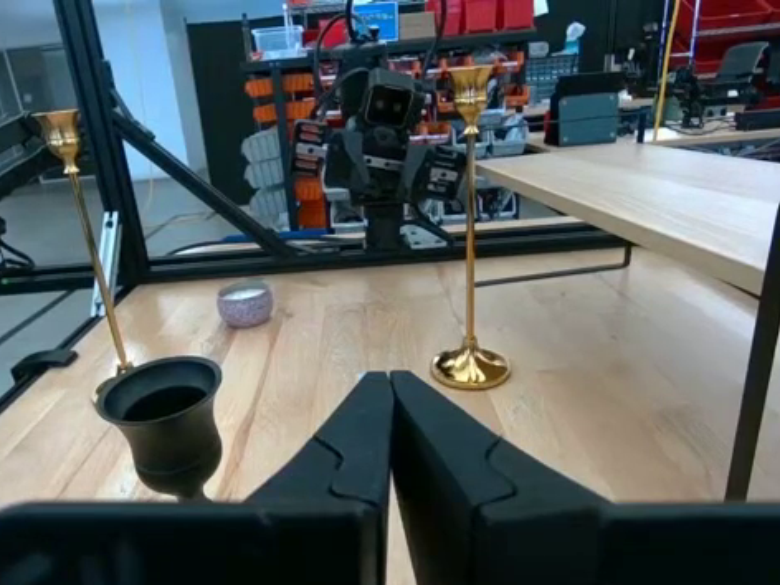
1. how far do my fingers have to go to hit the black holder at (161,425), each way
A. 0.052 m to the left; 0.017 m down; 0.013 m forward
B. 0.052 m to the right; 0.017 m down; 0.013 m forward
A. 0.052 m to the left; 0.017 m down; 0.013 m forward
